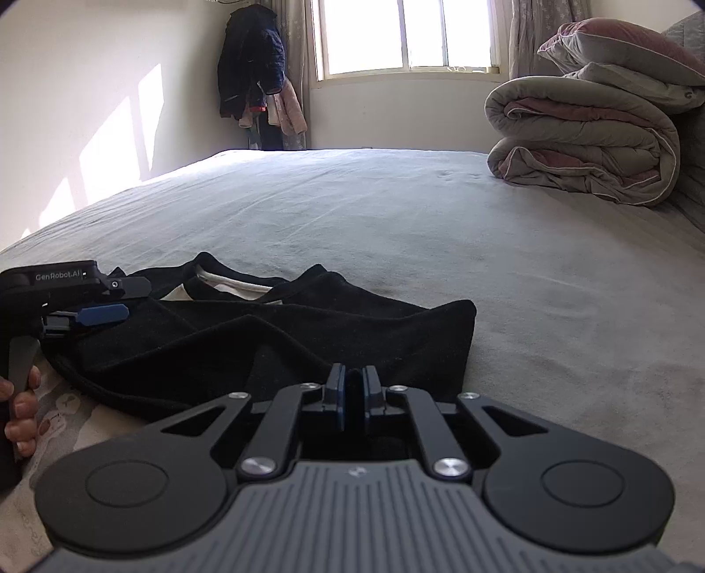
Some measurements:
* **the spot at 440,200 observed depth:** 0.52 metres
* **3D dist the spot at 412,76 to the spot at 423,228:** 2.09 metres
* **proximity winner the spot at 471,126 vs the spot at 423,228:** the spot at 423,228
